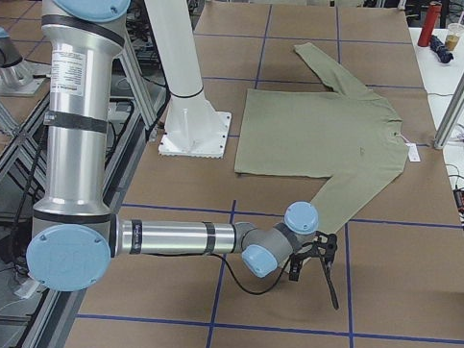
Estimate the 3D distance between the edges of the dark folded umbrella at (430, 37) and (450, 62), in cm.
23.1
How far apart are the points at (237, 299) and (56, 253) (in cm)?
59.0
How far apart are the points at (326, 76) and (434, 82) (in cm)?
61.5
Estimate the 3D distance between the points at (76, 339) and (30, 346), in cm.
97.3
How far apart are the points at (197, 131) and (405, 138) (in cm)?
85.5
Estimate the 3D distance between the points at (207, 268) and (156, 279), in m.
0.16
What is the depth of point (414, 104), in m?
1.62
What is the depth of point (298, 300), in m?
1.06
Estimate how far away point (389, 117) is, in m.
1.54
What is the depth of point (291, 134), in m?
1.49
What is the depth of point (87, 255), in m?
0.57
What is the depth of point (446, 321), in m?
1.03
